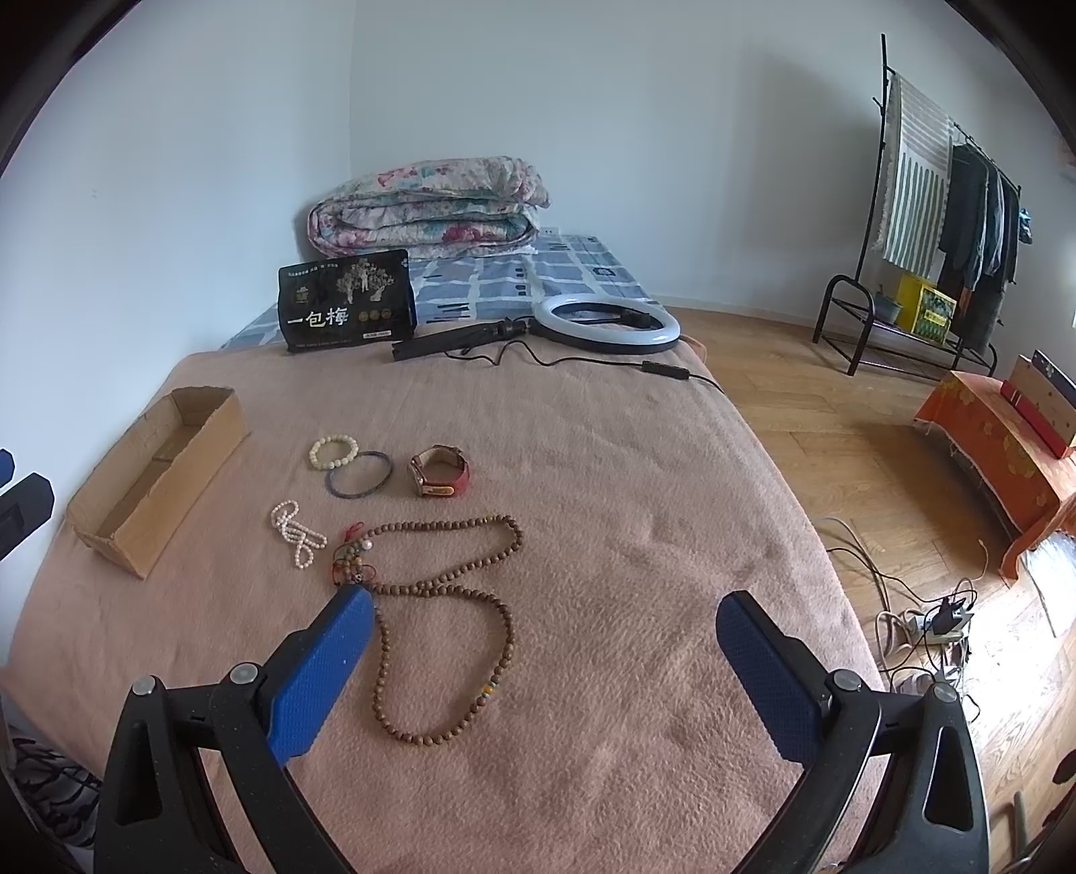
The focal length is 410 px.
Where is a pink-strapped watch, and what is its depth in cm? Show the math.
Location: (438, 453)
Edges: (409, 470), (469, 470)
Size in pixels = 469 - 409 = 60 px
True size ~ 5.9 cm
Depth = focal length * true size / size in pixels = 410 * 5.9 / 60 = 40.3 cm
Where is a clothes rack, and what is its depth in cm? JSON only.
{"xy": [861, 310], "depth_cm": 137.3}
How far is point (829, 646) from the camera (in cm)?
25.9
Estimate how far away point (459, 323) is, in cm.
68.1
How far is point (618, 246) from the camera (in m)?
1.570
